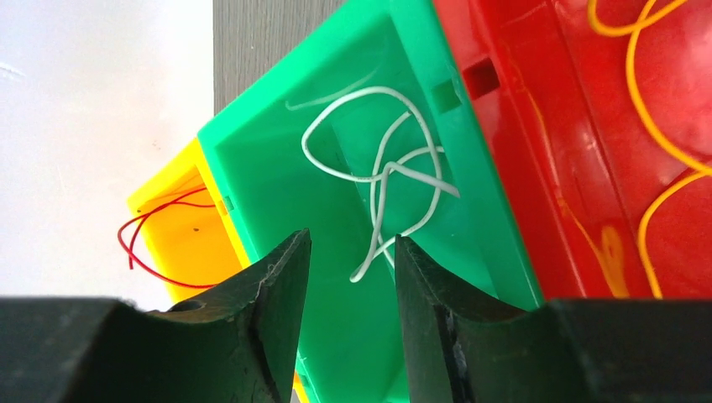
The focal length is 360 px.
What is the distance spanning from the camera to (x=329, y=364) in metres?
0.17

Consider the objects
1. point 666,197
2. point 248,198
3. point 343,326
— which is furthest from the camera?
point 343,326

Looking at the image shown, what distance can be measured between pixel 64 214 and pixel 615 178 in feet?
1.13

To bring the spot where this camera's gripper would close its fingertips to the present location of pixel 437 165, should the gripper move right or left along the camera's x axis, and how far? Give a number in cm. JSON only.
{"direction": "right", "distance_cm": 4.1}

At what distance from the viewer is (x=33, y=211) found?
0.830 feet

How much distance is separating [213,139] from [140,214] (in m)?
0.13

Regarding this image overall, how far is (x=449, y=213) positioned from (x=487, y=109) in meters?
0.11

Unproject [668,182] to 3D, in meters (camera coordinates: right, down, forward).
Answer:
(0.107, -0.007, 0.124)

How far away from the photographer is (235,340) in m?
0.06

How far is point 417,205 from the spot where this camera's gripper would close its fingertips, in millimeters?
57

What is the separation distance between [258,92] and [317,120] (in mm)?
41

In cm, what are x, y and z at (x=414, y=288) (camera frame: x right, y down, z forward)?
(1.5, 2.3, 9.7)

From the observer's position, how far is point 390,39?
110mm

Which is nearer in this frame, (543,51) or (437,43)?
(437,43)

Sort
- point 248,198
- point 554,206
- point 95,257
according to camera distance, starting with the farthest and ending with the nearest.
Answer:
point 95,257, point 248,198, point 554,206

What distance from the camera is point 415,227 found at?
0.20 m

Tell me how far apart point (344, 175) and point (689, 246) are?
0.478ft

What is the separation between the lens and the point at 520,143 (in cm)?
8.0

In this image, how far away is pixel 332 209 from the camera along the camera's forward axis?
196mm

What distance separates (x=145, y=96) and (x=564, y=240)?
30.0 centimetres

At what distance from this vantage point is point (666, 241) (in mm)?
129

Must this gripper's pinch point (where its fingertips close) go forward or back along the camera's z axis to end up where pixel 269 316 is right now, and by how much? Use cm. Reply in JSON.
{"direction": "back", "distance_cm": 6.8}

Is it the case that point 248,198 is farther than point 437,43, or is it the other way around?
point 248,198

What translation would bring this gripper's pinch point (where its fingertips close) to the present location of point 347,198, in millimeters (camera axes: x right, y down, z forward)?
(-3, -19, 57)

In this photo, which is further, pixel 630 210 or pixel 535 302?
pixel 630 210

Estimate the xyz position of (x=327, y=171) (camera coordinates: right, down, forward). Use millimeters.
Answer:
(-17, -17, 197)

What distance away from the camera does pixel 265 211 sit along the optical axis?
168 mm
